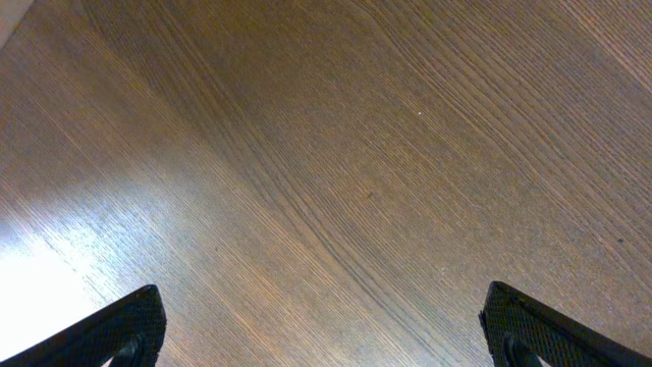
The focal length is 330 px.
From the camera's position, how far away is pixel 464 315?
284 mm

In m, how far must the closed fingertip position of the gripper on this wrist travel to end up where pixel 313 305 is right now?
0.22

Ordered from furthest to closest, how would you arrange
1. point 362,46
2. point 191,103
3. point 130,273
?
point 130,273
point 191,103
point 362,46

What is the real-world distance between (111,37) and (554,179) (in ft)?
1.36

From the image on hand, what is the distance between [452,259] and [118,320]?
0.853ft

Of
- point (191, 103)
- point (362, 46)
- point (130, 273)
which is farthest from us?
point (130, 273)

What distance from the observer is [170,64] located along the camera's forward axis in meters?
0.30

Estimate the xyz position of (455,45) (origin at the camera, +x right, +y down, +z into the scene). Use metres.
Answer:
(0.104, -0.113, 0.268)

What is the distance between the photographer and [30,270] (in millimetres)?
348

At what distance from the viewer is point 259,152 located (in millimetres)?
299

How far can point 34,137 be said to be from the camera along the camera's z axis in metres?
0.33

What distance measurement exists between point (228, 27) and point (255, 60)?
0.129ft

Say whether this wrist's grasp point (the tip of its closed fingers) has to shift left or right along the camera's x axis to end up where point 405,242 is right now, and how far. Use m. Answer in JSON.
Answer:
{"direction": "right", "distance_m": 0.069}

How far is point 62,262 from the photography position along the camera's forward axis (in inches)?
13.42

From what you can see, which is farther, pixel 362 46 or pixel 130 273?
pixel 130 273

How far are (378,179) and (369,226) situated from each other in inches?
1.64

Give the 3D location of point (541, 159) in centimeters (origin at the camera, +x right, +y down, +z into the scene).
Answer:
(17.3, -2.0, 26.5)

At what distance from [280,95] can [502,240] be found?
226 mm

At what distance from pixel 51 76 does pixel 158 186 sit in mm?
155

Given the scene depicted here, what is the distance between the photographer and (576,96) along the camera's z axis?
10.14 inches

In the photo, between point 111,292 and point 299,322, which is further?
point 111,292

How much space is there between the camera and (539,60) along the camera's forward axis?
0.851 feet

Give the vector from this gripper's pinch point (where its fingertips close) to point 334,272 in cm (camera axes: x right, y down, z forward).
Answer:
(0.7, 4.6, 20.3)

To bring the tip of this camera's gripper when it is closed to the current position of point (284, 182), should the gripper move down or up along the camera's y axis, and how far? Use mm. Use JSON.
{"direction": "up", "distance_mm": 35}

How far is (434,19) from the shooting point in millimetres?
269

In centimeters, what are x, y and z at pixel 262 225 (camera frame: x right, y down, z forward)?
(-6.0, 3.8, 30.5)
